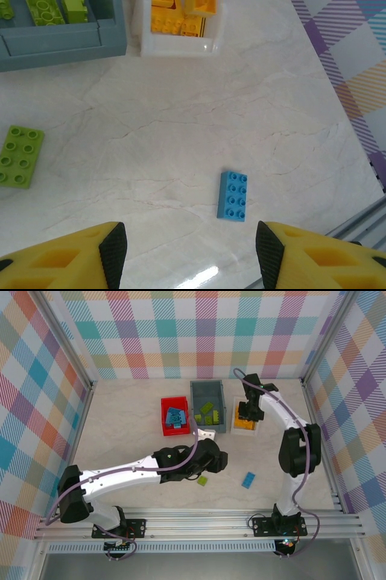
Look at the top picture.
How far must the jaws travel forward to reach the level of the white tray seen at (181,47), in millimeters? 288 mm
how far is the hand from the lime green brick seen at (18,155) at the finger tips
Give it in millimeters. 236 mm
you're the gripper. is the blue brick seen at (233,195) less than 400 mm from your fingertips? yes
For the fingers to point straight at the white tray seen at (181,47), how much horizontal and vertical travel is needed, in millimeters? left 11 mm, up 50 mm
